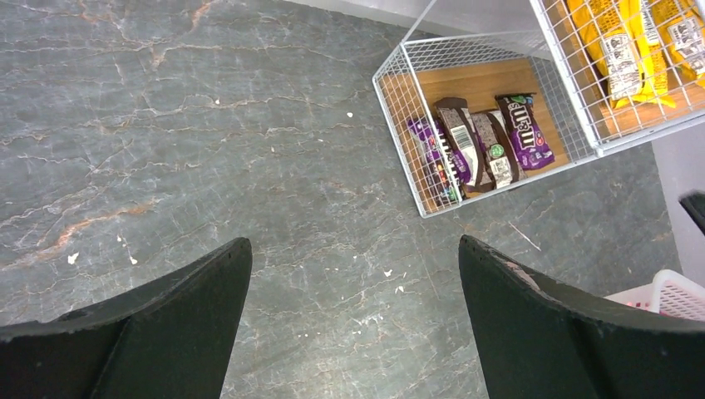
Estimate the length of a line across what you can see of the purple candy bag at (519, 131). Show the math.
True size ≈ 4.4 cm
Endpoints: (509, 135), (537, 125)
Size in the image = √((537 - 509)² + (135 - 125)²) = 30 px
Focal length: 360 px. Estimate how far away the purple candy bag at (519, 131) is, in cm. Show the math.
Depth = focal length × true size / size in the image = 360 × 4.4 / 30 = 52.8 cm
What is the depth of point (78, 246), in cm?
32.3
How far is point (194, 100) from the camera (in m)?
0.389
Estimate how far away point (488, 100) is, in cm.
53.7
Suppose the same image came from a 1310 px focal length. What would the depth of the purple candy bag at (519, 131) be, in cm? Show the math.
Depth = focal length × true size / size in the image = 1310 × 4.4 / 30 = 192.1 cm
